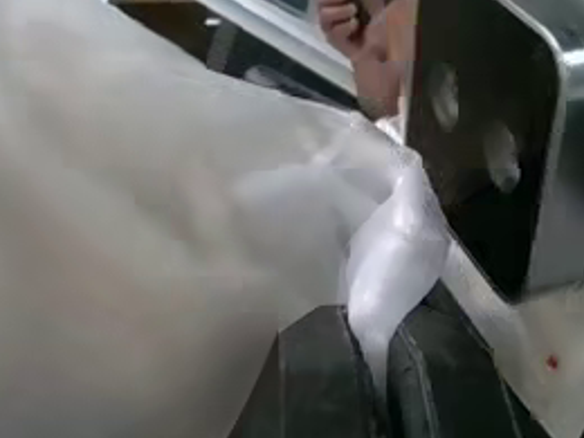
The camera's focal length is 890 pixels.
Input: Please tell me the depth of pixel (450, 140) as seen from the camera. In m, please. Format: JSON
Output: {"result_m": 0.111}
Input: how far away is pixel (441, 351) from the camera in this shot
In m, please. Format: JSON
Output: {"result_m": 0.079}
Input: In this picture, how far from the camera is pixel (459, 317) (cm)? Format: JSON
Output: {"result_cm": 9.1}
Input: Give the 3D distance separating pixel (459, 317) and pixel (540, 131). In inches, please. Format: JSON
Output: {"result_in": 0.8}
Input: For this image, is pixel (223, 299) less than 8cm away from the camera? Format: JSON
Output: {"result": false}
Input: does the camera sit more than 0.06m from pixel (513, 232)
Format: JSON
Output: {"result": true}
